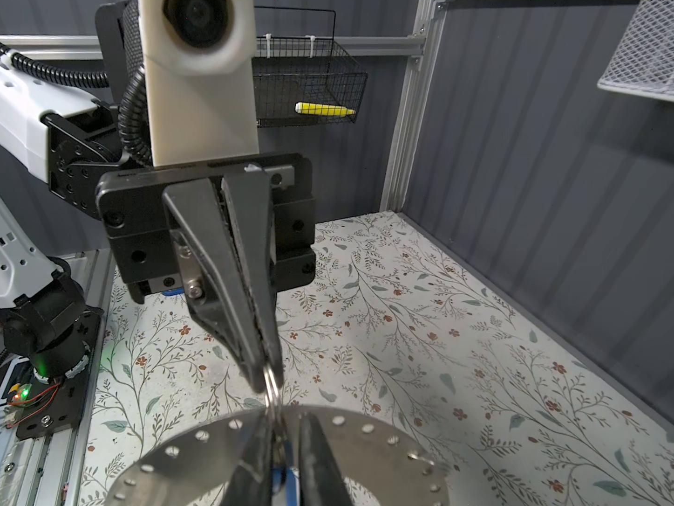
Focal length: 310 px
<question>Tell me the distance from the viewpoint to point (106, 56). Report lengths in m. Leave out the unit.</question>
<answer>0.171</answer>
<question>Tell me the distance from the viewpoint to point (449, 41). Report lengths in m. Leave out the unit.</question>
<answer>0.708</answer>
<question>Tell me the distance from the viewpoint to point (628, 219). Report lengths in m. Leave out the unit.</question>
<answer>0.509</answer>
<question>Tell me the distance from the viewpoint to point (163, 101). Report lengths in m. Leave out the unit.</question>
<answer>0.121</answer>
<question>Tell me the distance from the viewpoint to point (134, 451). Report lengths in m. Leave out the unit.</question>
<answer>0.346</answer>
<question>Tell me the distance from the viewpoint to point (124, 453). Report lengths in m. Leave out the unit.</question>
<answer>0.343</answer>
